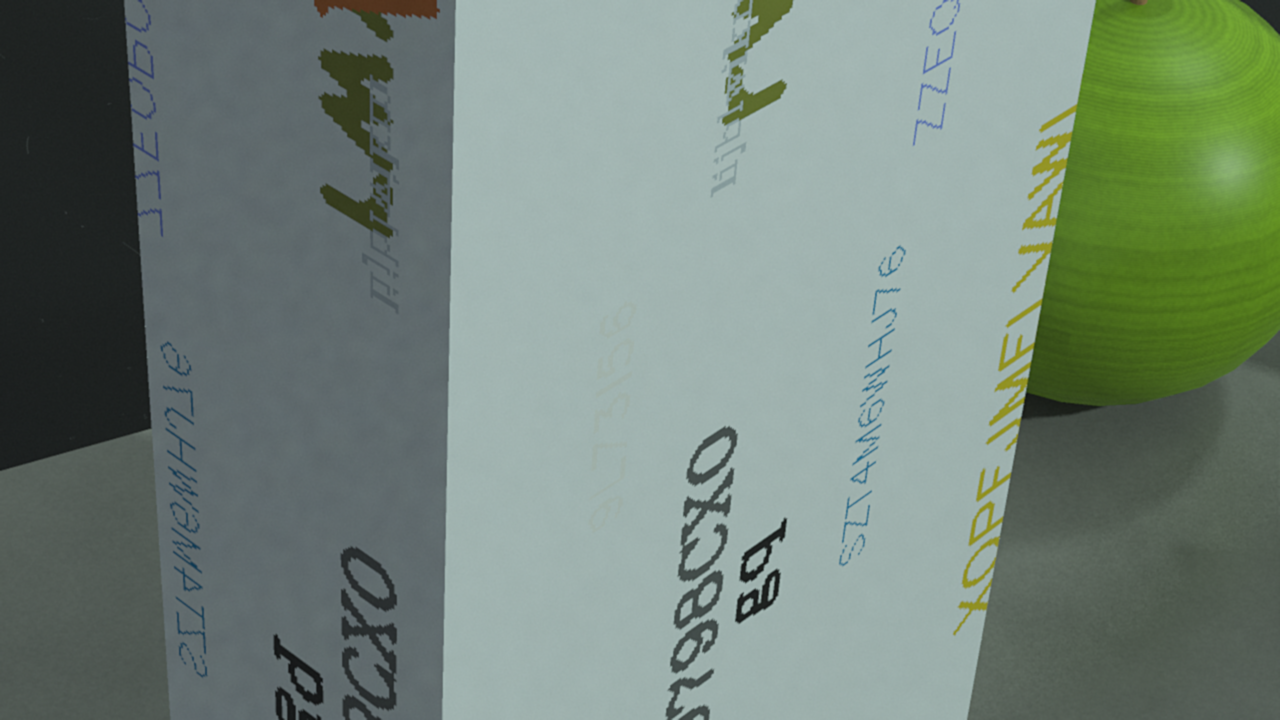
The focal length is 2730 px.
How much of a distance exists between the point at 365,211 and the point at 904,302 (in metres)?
0.074

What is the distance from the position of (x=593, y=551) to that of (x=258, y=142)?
0.051 m

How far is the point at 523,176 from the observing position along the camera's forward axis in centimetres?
21.6

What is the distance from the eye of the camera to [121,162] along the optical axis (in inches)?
63.37

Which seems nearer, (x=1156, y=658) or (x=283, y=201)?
(x=283, y=201)

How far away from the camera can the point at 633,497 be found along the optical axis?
0.251m

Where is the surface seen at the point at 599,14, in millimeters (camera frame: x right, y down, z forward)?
(-3, -27, 213)

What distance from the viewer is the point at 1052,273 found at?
1.231 feet

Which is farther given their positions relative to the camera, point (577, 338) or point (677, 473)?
point (677, 473)

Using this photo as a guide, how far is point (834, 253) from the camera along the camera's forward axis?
0.259 metres

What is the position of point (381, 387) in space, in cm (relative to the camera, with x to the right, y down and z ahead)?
(-2.2, 0.2, 22.8)

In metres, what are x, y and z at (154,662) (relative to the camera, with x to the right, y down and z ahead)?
(-0.063, 0.039, 0.355)

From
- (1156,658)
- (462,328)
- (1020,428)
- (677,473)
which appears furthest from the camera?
(1020,428)

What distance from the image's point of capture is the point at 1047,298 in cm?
37.8

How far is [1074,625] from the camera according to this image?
0.371 m

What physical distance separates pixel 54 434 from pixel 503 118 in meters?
1.230

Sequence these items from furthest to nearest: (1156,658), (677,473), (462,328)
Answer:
(1156,658) → (677,473) → (462,328)

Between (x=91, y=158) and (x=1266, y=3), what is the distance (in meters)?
0.793

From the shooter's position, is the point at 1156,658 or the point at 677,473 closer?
the point at 677,473

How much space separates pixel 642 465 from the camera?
0.250 meters

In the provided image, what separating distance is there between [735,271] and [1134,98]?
141 mm

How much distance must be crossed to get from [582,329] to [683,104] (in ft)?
0.069

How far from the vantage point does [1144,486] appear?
396mm
